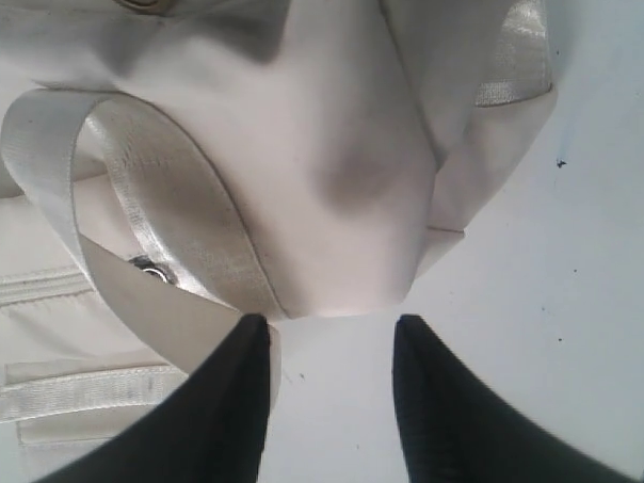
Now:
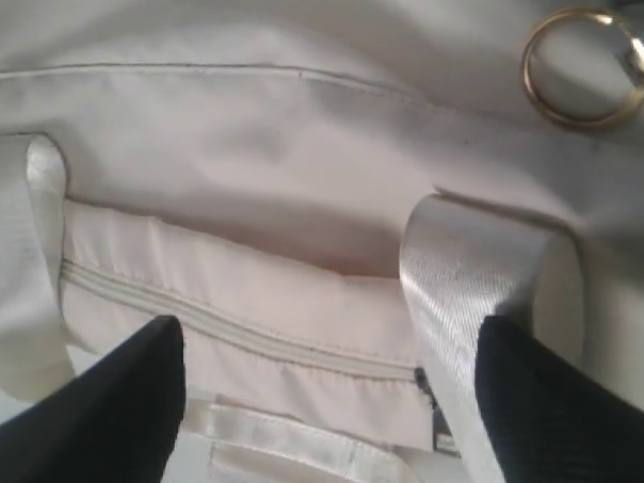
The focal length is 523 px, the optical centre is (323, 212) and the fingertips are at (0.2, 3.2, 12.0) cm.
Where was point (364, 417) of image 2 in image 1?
[112, 333]
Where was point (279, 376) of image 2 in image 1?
[11, 321]
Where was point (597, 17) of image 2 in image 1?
out of view
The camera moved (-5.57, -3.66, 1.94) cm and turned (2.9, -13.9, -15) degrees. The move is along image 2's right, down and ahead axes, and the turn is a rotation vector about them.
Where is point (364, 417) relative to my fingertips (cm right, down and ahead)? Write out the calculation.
In image 1: (112, 333)
Lens distortion: small
Corrected for the turn = (112, 333) rotated by (-2.9, 13.9, 15) degrees = (221, 312)
Parallax in x = 221 − 364 = -143 px
Pixels from centre = 221 − 323 = -102 px
Depth = (focal length × move right − pixels from centre × move ahead) ÷ parallax = (523 × (-5.57) − (-102) × 1.94) ÷ (-143) = (-2913.11 − (-197.88)) ÷ (-143) = -2715.23 ÷ (-143) = 19.0 cm
Right of the camera = (x − centre x) × depth ÷ focal length = (364 − 323) × 19.0 ÷ 523 = 1.5 cm
Down from the camera = (y − centre y) × depth ÷ focal length = (417 − 212) × 19.0 ÷ 523 = 7.4 cm
From the fingertips = (right, down, depth) − fingertips = (1.5, 7.4, 19.0) − (0.2, 3.2, 12.0) = (1.3, 4.2, 7.0) cm
Between the fingers? no
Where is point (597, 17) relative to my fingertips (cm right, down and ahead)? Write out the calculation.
In image 1: out of view, so can't triangulate
Depth ≈ 12.9 cm
Right of the camera = (x − centre x) × depth ÷ focal length = (597 − 323) × 12.9 ÷ 523 = 6.8 cm
Down from the camera = (y − centre y) × depth ÷ focal length = (17 − 212) × 12.9 ÷ 523 = -4.8 cm
From the fingertips = (right, down, depth) − fingertips = (6.8, -4.8, 12.9) − (0.2, 3.2, 12.0) = (6.6, -8.0, 0.9) cm
Between the fingers? no
